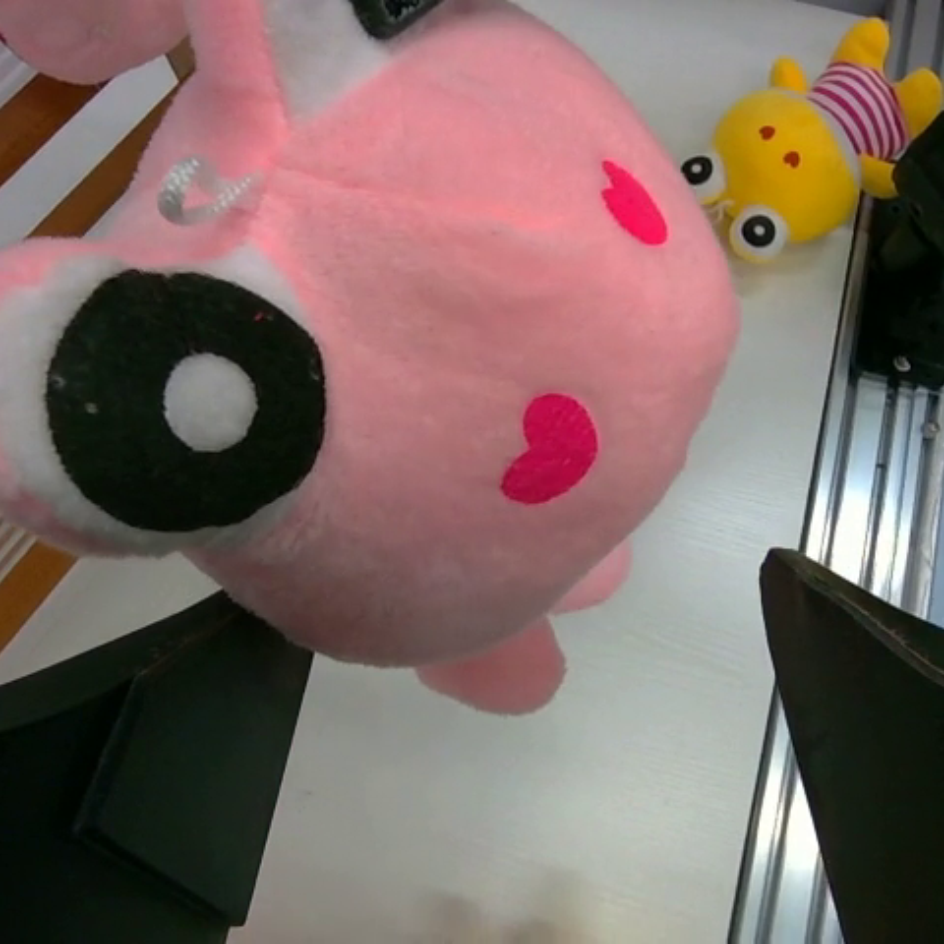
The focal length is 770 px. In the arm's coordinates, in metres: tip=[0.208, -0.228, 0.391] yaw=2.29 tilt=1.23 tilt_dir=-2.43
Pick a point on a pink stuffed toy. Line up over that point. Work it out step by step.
Pink stuffed toy: pixel (386, 349)
Spot straight below the gripper: (538, 572)
Gap right in the picture ≈ -0.017 m
Gap up in the picture ≈ 0.011 m
Picture right, in the arm's axes = (cos(yaw), sin(yaw)) = (cos(2.29), sin(2.29)) = (-0.659, 0.752)
Picture up, in the arm's axes = (-sin(yaw), cos(yaw)) = (-0.752, -0.659)
Move = gap right × picture right + gap up × picture up = -0.017 × (-0.659, 0.752) + 0.011 × (-0.752, -0.659) = (0.003, -0.020) m
Goal = tip + move = (0.208, -0.228) + (0.003, -0.020) = (0.211, -0.248) m
Length of the move = √(0.003² + (-0.020)²) = 0.02022 m
Lined up before moving (within 0.02 m)? 0.02022 ≥ 0.02, so no
